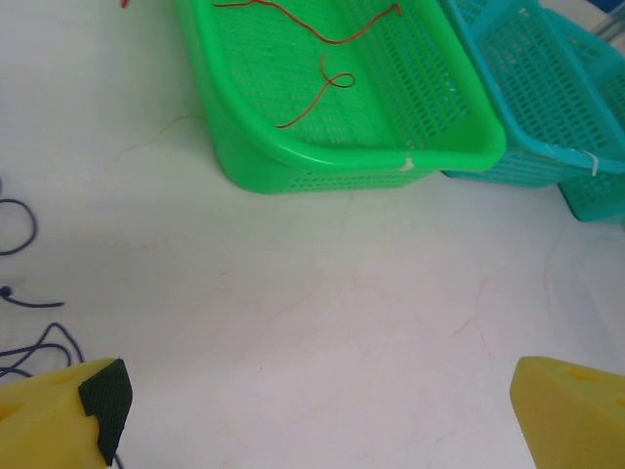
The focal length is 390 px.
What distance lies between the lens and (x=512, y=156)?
37.2 centimetres

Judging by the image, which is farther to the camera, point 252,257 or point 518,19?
point 518,19

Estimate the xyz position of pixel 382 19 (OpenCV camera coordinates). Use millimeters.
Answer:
(74, -230, 409)

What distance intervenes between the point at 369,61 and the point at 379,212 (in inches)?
7.25

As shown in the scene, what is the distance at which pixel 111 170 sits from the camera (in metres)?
0.25

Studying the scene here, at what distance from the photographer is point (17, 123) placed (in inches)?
9.05

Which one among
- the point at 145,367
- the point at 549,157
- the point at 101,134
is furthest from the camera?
the point at 549,157

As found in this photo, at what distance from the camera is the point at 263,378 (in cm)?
23.8

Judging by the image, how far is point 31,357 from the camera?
18.7 cm

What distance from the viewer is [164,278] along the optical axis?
235 mm

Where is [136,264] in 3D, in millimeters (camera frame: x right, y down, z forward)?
(-106, 18, 230)

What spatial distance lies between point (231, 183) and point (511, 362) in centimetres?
29.8

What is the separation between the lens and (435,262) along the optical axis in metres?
0.36

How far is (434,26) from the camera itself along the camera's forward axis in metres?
0.37

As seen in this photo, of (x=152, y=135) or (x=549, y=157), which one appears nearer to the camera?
(x=152, y=135)

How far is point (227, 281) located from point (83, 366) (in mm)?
167

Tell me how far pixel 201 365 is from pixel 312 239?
0.12 meters
